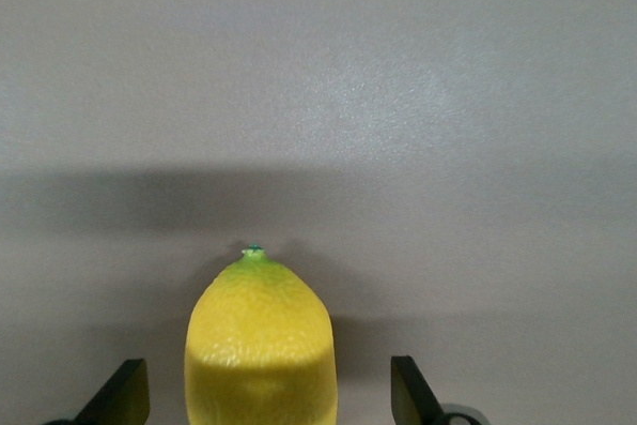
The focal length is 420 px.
How far are the tips of the gripper jaws from the lemon at (260, 360)? [cm] Round it. 3
